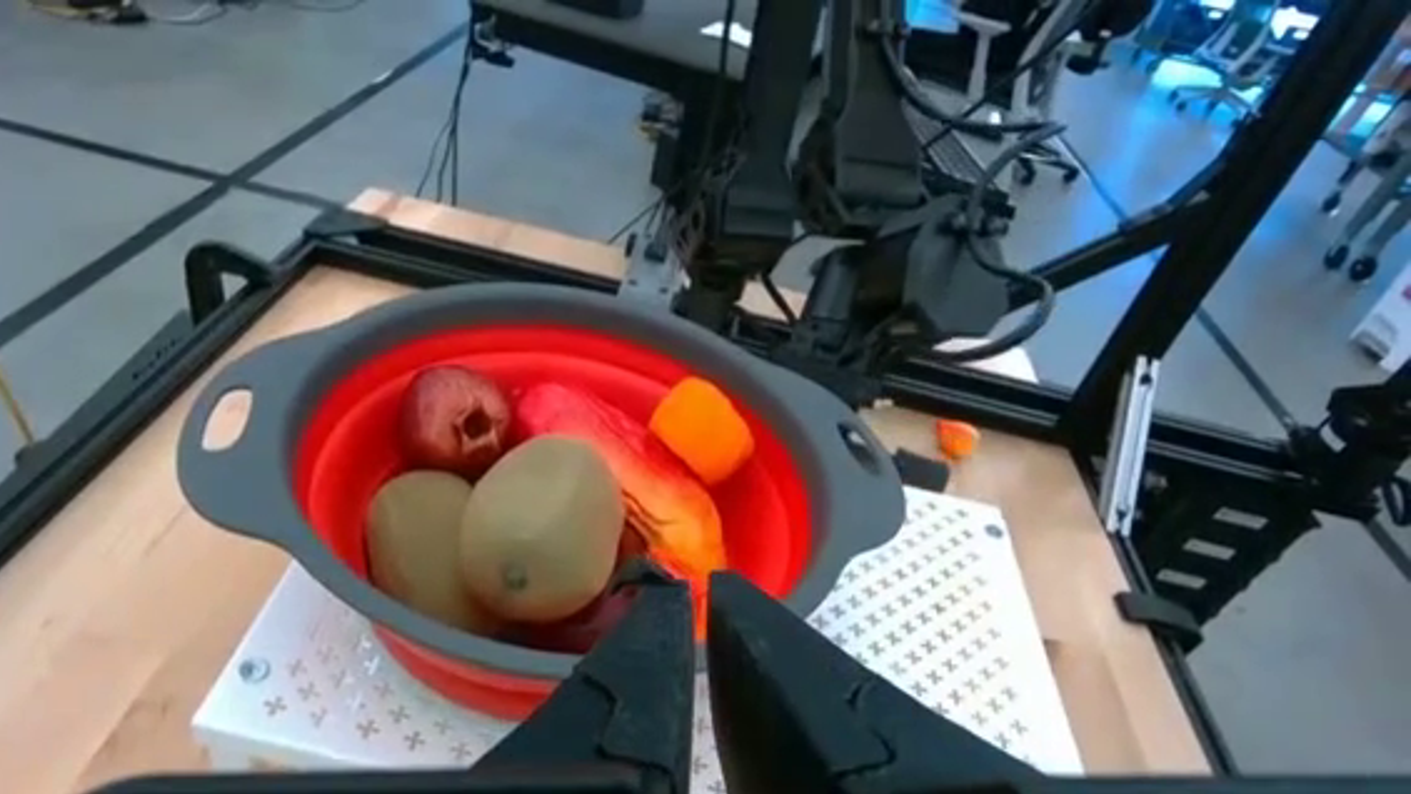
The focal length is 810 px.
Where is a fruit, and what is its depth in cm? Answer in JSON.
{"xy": [543, 520], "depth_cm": 23.4}
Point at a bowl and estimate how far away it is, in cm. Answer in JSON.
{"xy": [280, 485], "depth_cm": 23.1}
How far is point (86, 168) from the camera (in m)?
2.477
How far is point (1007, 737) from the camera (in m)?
0.313
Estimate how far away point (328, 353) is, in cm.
28.5
